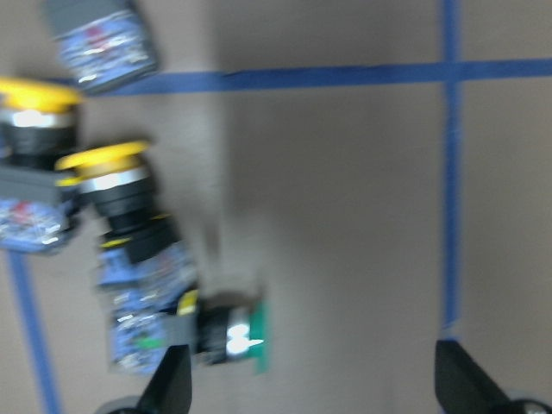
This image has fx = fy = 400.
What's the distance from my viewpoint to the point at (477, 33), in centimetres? 21.3 centimetres.
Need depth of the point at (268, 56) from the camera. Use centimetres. 20.4 centimetres.
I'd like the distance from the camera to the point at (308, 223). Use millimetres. 224 millimetres.
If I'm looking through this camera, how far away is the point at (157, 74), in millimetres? 199 millimetres.
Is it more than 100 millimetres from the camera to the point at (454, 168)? Yep.
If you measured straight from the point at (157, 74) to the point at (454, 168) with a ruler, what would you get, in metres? 0.168 metres.
